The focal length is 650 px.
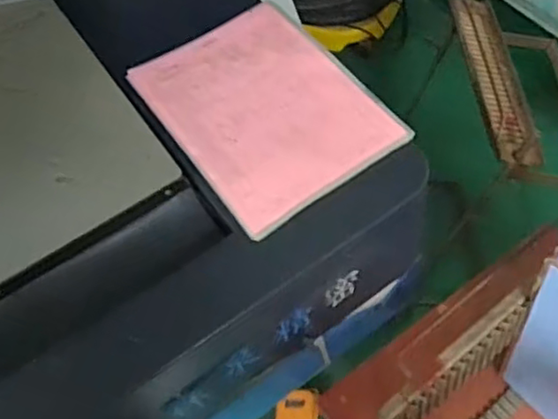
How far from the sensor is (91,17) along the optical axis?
80.7 centimetres

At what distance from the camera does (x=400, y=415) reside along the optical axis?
656mm

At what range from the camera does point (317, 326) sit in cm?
78.5

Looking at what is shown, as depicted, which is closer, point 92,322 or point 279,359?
point 92,322

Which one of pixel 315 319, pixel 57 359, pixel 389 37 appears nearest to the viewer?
pixel 57 359

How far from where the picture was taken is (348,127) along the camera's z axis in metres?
0.766

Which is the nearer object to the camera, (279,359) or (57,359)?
(57,359)

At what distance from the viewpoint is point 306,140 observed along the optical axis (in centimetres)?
77.0

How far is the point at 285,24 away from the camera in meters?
0.846

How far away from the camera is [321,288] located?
71.8 centimetres

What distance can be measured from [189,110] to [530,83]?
1.142 metres

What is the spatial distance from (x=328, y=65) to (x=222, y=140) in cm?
17.0

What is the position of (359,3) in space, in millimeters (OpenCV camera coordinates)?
(235, -600, 1851)

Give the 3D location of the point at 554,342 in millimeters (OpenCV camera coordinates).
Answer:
(321, 155, 742)

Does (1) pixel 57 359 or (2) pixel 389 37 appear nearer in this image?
(1) pixel 57 359

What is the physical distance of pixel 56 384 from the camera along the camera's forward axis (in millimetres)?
696

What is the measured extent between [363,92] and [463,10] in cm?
46.0

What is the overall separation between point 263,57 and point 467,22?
0.479 m

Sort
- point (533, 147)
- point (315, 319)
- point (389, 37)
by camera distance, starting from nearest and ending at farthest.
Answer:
point (315, 319) → point (533, 147) → point (389, 37)

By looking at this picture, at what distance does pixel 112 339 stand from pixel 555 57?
99.5cm

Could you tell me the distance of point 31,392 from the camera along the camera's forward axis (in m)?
0.679

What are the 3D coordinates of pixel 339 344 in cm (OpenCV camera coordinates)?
(8.2, 17.9, 87.5)

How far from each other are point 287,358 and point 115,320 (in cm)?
21.8
